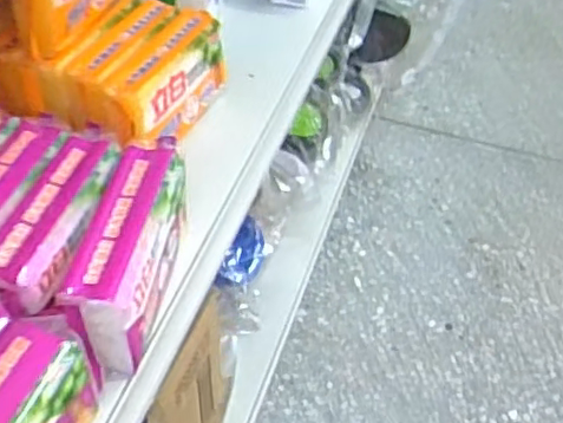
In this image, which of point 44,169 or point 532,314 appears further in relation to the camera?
point 532,314

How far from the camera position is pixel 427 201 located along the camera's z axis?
4.465 ft

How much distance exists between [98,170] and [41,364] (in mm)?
127

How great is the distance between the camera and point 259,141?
0.541 m

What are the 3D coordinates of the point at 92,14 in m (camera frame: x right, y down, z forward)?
(-0.134, -0.140, 0.501)

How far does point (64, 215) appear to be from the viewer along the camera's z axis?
1.234ft

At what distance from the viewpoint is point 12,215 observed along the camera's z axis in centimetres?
37.6

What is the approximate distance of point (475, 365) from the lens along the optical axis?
111.3 cm

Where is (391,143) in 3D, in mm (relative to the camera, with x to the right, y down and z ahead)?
(225, -139, 1460)

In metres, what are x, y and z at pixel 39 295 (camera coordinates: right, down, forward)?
(-0.124, 0.043, 0.359)

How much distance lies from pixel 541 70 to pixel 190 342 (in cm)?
141.6

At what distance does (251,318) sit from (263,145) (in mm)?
460

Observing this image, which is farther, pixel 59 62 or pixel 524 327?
pixel 524 327

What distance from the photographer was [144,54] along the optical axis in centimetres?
48.5

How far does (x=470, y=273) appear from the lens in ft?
4.110

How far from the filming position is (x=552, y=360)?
113.3 centimetres

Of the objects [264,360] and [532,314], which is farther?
[532,314]

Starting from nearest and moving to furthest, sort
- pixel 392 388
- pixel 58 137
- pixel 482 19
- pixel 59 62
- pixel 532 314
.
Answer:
pixel 58 137
pixel 59 62
pixel 392 388
pixel 532 314
pixel 482 19

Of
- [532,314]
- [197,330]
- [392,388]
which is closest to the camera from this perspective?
[197,330]

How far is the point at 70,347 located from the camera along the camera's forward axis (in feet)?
1.072

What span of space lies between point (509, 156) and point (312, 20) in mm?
924

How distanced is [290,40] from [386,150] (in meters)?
0.841

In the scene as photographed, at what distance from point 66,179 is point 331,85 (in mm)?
752
